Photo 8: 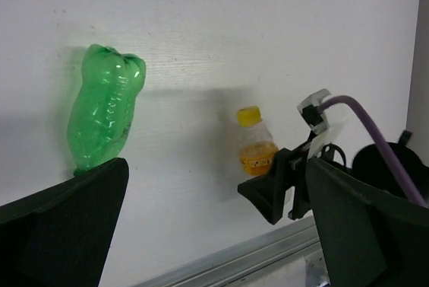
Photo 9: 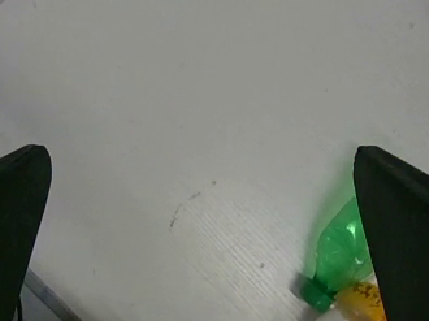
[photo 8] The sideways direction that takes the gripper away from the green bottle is right.
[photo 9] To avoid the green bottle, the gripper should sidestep left.
